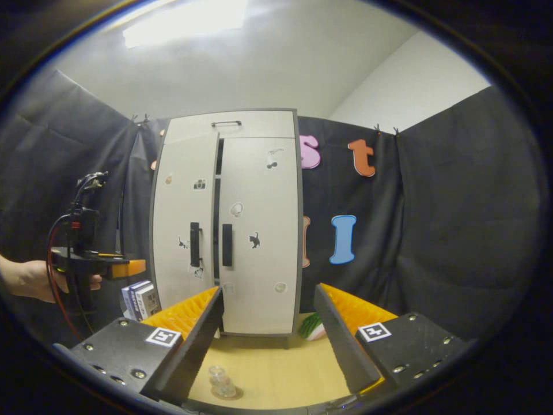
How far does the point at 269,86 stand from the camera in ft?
5.926

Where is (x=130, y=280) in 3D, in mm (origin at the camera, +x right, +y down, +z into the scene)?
(-724, 416, 643)

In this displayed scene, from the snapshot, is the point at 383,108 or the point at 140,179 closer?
the point at 140,179

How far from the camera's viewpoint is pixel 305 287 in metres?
0.924

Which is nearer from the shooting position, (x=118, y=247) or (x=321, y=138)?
(x=118, y=247)

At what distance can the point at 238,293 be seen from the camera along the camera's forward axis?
51.3cm

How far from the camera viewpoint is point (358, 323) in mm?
84

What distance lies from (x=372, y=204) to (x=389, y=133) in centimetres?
83.7

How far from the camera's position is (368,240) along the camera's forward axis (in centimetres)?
99.0

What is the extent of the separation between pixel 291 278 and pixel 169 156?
64.3 centimetres

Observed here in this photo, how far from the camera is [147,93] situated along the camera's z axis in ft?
4.374

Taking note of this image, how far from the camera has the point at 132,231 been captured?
2.320 ft

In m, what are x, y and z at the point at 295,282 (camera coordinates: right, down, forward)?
(0.062, 0.267, 0.541)

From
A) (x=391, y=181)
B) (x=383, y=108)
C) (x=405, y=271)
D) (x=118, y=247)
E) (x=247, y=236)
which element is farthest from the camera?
(x=383, y=108)

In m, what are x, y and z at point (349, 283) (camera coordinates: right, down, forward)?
(0.438, 0.501, 0.943)

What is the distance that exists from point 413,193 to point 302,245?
3.111 ft

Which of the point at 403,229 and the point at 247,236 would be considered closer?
the point at 247,236

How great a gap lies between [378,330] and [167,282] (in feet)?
2.121

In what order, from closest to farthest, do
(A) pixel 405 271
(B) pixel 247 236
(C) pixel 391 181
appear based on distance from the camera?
(B) pixel 247 236 < (A) pixel 405 271 < (C) pixel 391 181

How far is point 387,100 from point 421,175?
1.032 metres

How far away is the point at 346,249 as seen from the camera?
0.972m

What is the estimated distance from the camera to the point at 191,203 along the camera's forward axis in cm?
54.6

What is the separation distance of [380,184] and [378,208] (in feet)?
0.607
